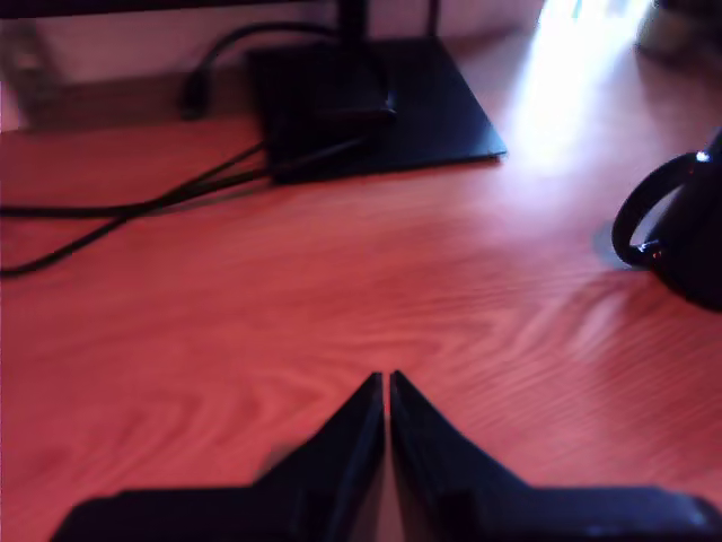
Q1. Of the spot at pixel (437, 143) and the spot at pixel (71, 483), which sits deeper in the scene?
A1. The spot at pixel (437, 143).

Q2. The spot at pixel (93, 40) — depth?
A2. 0.448 metres.

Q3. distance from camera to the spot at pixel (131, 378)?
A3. 0.272 metres.

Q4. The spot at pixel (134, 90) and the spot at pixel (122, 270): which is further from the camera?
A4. The spot at pixel (134, 90).

